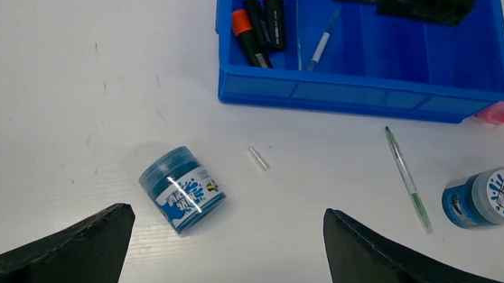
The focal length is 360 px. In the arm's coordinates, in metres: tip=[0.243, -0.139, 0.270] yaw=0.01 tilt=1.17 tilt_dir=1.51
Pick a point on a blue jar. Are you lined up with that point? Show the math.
Blue jar: pixel (177, 182)
Going straight down, the gripper lands at: (196, 253)
Offset right in the image ≈ -0.024 m
Offset up in the image ≈ 0.063 m
Image right, in the arm's axes = (cos(yaw), sin(yaw)) = (cos(0.01), sin(0.01)) = (1.000, 0.010)
Image up, in the arm's axes = (-sin(yaw), cos(yaw)) = (-0.010, 1.000)
Move = offset right × image right + offset up × image up = -0.024 × (1.000, 0.010) + 0.063 × (-0.010, 1.000) = (-0.025, 0.063) m
Goal = tip + move = (0.243, -0.139) + (-0.025, 0.063) = (0.218, -0.076) m
Distance to move = √((-0.025)² + 0.063²) = 0.068 m
Lined up (within 0.02 m)? 0.068 ≥ 0.02, so no
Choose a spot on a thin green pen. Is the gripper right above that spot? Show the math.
Thin green pen: pixel (407, 179)
Going straight down, the gripper lands at: (196, 253)
Offset right in the image ≈ 0.263 m
Offset up in the image ≈ 0.095 m
Image right, in the arm's axes = (cos(yaw), sin(yaw)) = (cos(0.01), sin(0.01)) = (1.000, 0.010)
Image up, in the arm's axes = (-sin(yaw), cos(yaw)) = (-0.010, 1.000)
Move = offset right × image right + offset up × image up = 0.263 × (1.000, 0.010) + 0.095 × (-0.010, 1.000) = (0.262, 0.098) m
Goal = tip + move = (0.243, -0.139) + (0.262, 0.098) = (0.505, -0.041) m
Distance to move = √(0.262² + 0.098²) = 0.280 m
Lined up (within 0.02 m)? 0.280 ≥ 0.02, so no
